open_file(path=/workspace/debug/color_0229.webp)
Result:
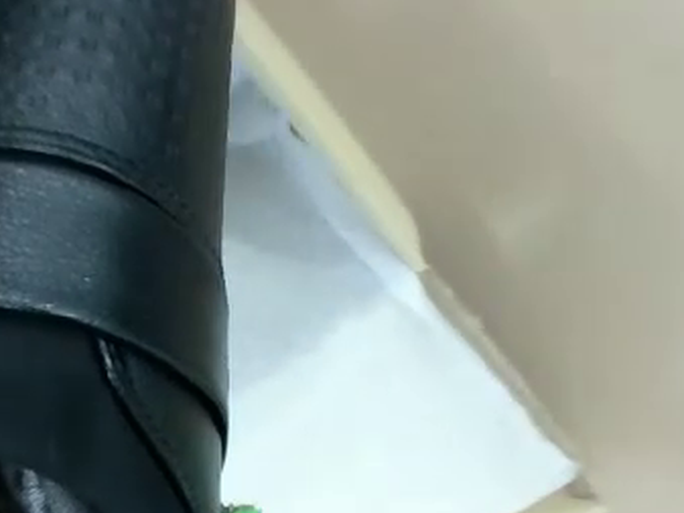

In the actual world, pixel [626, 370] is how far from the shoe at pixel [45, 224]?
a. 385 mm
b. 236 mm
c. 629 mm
a
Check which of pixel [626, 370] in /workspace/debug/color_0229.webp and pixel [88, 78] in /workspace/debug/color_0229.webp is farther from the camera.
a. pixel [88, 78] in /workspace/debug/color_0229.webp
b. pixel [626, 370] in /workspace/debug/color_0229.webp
b
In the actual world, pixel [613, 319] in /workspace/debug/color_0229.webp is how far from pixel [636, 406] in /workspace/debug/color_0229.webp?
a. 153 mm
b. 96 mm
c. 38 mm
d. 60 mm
d
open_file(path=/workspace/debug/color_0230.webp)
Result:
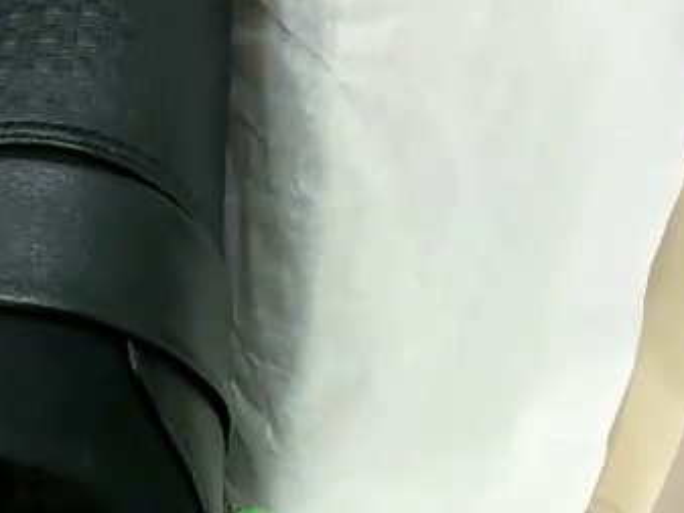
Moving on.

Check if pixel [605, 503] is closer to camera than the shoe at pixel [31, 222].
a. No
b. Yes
a
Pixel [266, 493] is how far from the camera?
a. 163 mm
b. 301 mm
a
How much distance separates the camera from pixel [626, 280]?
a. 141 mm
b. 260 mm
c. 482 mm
b
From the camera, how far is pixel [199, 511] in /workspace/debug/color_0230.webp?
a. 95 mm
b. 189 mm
a
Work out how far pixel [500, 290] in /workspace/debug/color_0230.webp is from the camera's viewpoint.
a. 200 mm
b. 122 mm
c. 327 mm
a
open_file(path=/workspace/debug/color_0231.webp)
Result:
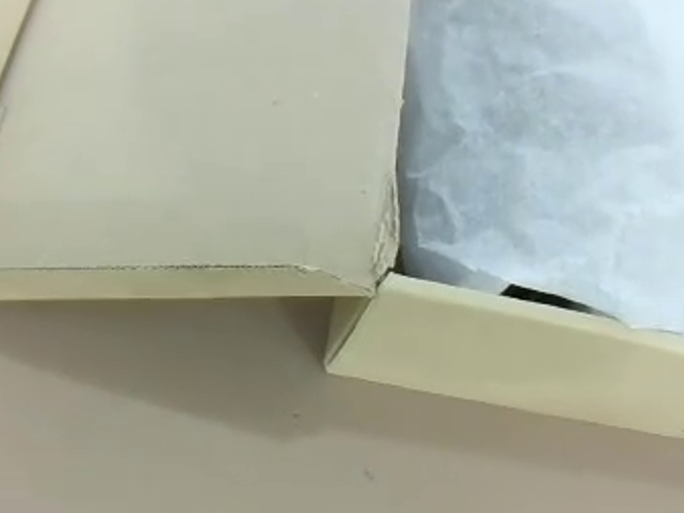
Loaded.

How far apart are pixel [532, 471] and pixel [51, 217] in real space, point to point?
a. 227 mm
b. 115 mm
a
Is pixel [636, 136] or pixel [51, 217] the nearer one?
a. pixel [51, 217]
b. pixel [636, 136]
b
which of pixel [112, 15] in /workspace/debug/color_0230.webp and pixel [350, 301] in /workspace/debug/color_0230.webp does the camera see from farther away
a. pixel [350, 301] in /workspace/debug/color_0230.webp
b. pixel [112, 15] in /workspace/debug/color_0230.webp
a
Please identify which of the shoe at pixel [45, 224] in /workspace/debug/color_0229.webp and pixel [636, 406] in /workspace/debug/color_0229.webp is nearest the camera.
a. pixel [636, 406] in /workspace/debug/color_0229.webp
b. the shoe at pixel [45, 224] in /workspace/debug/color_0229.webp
b
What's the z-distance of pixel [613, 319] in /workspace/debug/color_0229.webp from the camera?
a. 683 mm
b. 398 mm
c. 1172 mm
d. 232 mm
b
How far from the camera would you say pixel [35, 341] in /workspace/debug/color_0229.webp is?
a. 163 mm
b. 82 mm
b
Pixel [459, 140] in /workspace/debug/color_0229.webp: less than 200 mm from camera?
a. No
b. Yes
a
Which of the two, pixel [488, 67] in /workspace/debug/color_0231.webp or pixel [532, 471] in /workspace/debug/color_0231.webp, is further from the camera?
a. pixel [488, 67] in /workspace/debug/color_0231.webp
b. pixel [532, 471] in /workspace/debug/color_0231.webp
b
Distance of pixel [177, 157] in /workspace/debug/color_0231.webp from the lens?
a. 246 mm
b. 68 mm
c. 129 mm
a
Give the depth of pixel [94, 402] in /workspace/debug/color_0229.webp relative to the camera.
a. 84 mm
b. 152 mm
a
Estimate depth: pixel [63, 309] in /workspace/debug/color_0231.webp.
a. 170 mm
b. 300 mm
b
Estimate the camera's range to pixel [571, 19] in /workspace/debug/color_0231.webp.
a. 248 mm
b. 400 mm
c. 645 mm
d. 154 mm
a
